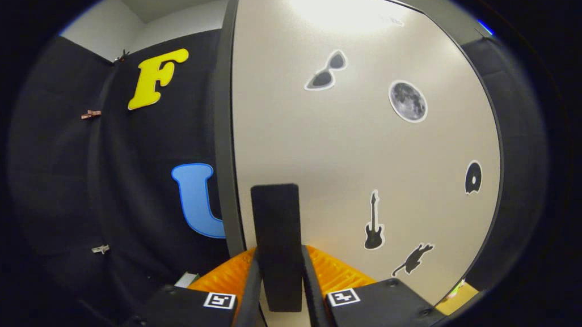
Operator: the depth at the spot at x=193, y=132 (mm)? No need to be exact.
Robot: 431
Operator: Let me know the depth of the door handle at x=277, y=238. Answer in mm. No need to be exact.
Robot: 120
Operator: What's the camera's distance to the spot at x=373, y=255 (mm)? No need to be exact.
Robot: 140
